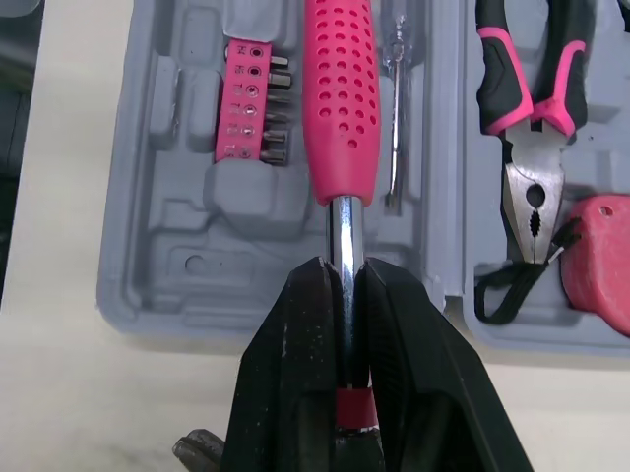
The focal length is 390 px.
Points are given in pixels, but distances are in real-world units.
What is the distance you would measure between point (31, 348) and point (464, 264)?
0.523 ft

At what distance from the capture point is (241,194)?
0.442 ft

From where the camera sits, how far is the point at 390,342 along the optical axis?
0.223 feet

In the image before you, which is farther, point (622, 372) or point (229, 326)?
point (622, 372)

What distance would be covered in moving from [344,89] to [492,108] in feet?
0.262

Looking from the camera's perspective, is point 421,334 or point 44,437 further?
point 44,437

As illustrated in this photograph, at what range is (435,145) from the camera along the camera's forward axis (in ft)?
0.482

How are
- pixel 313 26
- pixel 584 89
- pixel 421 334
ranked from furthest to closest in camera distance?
pixel 584 89 > pixel 313 26 > pixel 421 334

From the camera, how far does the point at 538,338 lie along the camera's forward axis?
147mm

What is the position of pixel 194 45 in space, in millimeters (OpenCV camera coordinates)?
(-46, -76, 149)

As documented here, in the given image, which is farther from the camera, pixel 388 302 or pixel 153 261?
pixel 153 261

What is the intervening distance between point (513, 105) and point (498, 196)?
0.036m

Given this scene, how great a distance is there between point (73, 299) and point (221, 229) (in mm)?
59

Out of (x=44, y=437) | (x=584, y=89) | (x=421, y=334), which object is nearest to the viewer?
(x=421, y=334)

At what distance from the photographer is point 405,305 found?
7.2cm

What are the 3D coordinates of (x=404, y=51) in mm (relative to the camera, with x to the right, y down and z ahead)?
(37, -77, 154)

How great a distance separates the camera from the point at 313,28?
0.371 ft

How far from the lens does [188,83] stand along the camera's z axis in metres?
0.141

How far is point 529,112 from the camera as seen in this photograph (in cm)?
14.8

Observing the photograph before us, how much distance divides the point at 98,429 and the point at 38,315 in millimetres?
46

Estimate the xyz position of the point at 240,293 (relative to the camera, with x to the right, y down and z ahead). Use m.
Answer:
(-0.026, 0.019, 0.138)

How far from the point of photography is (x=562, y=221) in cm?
15.9

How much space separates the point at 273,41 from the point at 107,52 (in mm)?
67
